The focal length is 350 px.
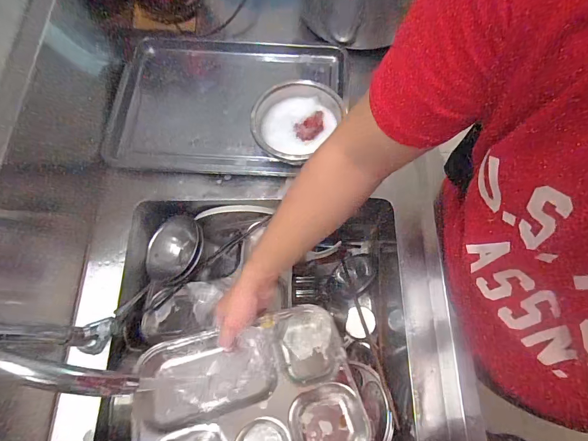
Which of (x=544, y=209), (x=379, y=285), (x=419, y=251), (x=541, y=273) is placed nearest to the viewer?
(x=544, y=209)

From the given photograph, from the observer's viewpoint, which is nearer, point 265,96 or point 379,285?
point 265,96

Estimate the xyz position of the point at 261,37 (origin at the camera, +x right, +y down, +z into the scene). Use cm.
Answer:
(-8.0, -45.9, 87.5)

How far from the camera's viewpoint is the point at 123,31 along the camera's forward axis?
0.76 m

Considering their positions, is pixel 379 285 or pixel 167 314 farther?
pixel 379 285

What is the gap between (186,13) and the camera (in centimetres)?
81.7

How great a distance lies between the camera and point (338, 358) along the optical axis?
0.53m

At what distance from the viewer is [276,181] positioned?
69.2 cm

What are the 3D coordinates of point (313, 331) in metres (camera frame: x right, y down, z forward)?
(0.033, 0.182, 0.568)

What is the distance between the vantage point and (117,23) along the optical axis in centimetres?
75.0

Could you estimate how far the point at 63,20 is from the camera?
710mm

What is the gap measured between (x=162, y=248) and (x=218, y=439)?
1.283 ft

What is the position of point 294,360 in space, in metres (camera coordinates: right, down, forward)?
(0.002, 0.220, 0.547)

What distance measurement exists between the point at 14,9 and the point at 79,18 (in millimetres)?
104

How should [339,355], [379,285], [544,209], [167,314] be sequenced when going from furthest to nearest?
[379,285] → [167,314] → [339,355] → [544,209]

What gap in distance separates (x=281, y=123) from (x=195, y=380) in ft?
1.55

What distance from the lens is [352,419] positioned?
479 millimetres

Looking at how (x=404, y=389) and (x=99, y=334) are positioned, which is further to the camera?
(x=404, y=389)

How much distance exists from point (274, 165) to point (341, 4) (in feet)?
1.14

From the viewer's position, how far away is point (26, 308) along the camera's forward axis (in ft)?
2.36

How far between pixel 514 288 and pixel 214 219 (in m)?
0.56

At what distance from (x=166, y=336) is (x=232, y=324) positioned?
20.0 cm

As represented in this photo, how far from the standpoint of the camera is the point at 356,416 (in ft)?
1.58
